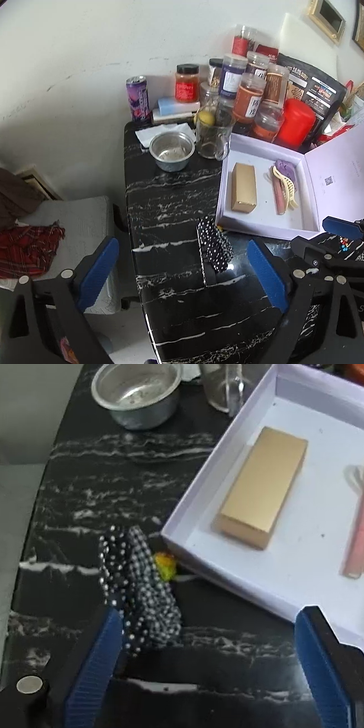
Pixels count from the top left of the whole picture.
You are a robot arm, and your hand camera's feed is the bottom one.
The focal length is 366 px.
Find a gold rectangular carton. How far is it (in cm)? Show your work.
Location: (262, 484)
Opposite edges: (237, 475), (286, 496)
Size in the image = √((286 − 237)² + (496 − 475)²) = 53 px
True size ≈ 4.5 cm
Distance from the camera = focal length × true size / size in the image = 366 × 4.5 / 53 = 31.1 cm
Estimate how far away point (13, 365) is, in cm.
58.8
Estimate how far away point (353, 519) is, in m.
0.319
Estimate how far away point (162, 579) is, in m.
0.289
